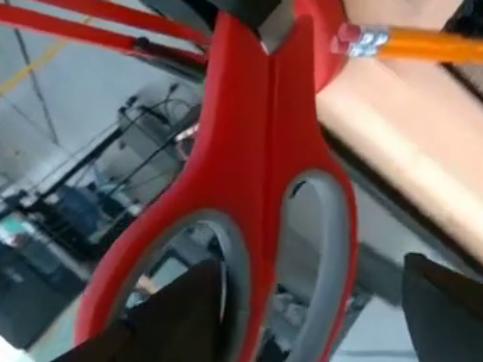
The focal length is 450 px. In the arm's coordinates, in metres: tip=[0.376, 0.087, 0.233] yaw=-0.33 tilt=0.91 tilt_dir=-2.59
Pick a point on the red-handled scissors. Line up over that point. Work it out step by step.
Red-handled scissors: at (262, 203)
Where the gripper would land: (307, 272)
Error right in the image ~ -0.015 m
Error up in the image ~ 0.015 m
Image right, in the arm's axes = (cos(yaw), sin(yaw)) = (cos(-0.33), sin(-0.33)) = (0.946, -0.324)
Image up, in the arm's axes = (-sin(yaw), cos(yaw)) = (0.324, 0.946)
Move = error right * image right + error up * image up = -0.015 * (0.946, -0.324) + 0.015 * (0.324, 0.946) = (-0.009, 0.019) m
Goal = tip + move = (0.376, 0.087) + (-0.009, 0.019) = (0.367, 0.106) m
Length of the move = sqrt((-0.009)**2 + 0.019**2) = 0.021 m
Lined up to begin with (within 0.02 m)? 0.021 >= 0.02, so no
